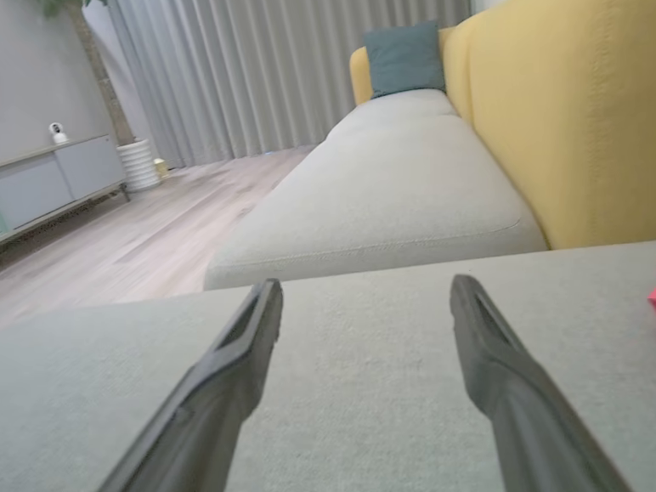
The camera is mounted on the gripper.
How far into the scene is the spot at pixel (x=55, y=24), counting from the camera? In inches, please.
It's 123.8 inches away.
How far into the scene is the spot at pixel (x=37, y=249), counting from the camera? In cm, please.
Estimated at 250.2 centimeters.
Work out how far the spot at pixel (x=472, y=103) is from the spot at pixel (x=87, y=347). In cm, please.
Looks like 138.9 centimeters.
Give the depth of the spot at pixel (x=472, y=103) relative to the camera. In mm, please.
The spot at pixel (x=472, y=103) sits about 1442 millimeters away.
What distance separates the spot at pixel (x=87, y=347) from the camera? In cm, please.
Estimated at 44.3 centimeters.
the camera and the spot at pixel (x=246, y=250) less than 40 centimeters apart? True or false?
False
